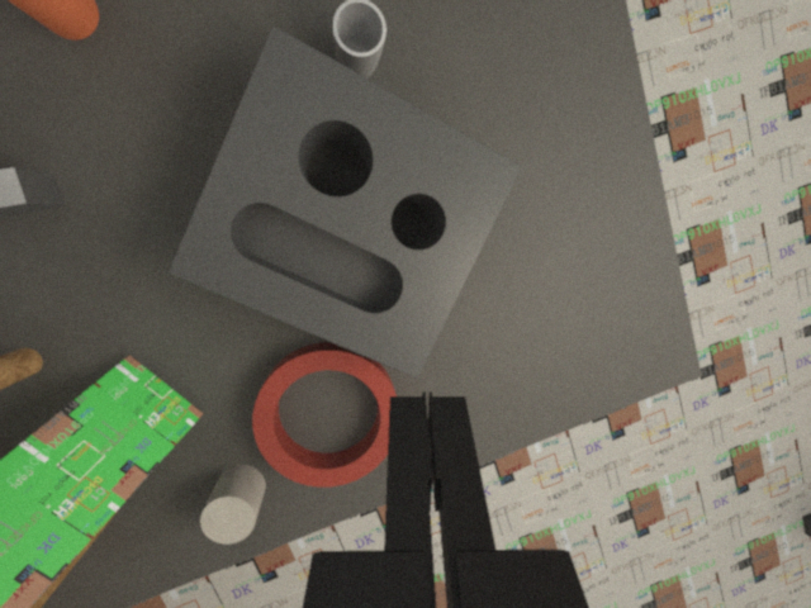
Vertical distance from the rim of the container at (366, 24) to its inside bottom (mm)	43 millimetres
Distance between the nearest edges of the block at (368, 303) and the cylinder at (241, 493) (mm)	130 millimetres
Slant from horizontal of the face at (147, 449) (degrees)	51°
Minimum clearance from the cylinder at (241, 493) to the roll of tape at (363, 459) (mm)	21 millimetres
